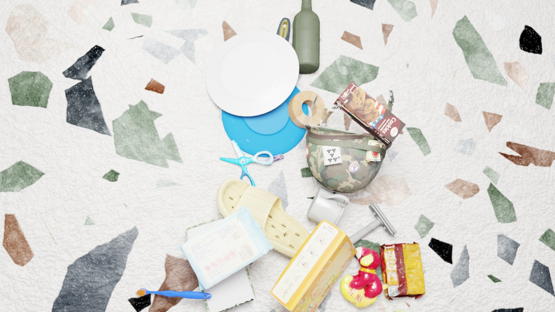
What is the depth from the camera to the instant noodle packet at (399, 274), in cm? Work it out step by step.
Edge pixels: (402, 243), (402, 296)
Physical span parallel to the image plane ≈ 12.9 cm
Span in pixels = 296 - 243 = 53 px
Focal length ≈ 400 px
Depth = focal length · physical span / span in pixels = 400 · 12.9 / 53 = 97.4 cm
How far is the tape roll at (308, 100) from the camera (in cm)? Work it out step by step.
Edge pixels: (305, 90), (305, 128)
Physical span parallel to the image plane ≈ 9.7 cm
Span in pixels = 128 - 90 = 38 px
Depth = focal length · physical span / span in pixels = 400 · 9.7 / 38 = 102.1 cm
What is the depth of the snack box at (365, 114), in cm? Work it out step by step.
Edge pixels: (342, 92), (397, 134)
Physical span parallel to the image plane ≈ 14.4 cm
Span in pixels = √((397 - 342)² + (134 - 92)²) = 69 px
Depth = focal length · physical span / span in pixels = 400 · 14.4 / 69 = 83.5 cm
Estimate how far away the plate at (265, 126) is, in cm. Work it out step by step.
Edge pixels: (221, 116), (299, 90)
Physical span parallel to the image plane ≈ 21.0 cm
Span in pixels = √((299 - 221)² + (116 - 90)²) = 82 px
Depth = focal length · physical span / span in pixels = 400 · 21.0 / 82 = 102.4 cm
